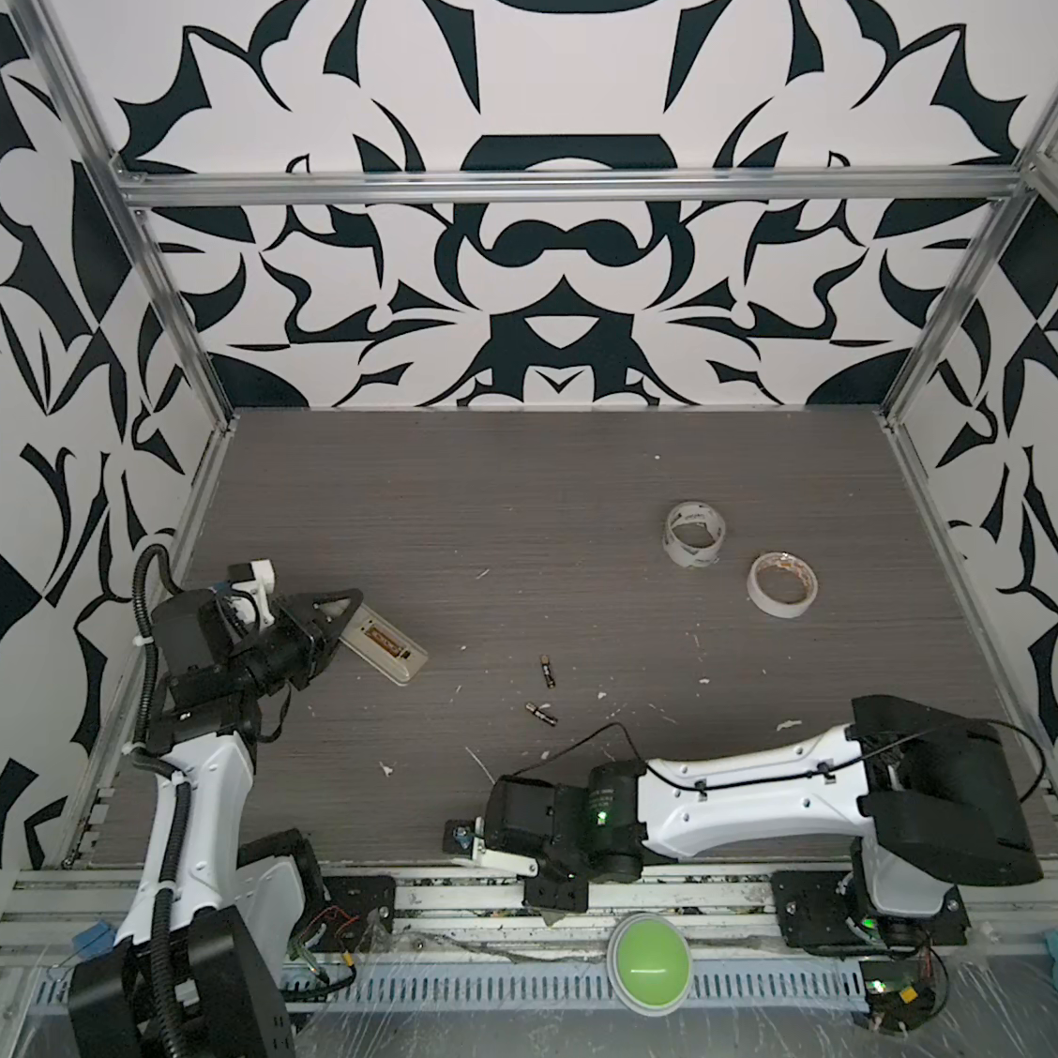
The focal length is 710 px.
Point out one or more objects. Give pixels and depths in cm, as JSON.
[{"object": "large clear printed tape roll", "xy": [694, 533], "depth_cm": 107.0}]
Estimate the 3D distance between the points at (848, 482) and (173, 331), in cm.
109.8
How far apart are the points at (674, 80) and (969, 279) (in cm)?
53.9
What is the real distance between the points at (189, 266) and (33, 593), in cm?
50.9
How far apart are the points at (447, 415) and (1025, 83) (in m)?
0.911
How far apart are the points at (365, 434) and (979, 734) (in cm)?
98.6
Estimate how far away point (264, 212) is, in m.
0.987
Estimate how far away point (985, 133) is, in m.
0.911
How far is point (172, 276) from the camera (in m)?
1.057
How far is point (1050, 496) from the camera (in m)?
0.913
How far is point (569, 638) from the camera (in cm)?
96.6
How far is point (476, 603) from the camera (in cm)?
101.4
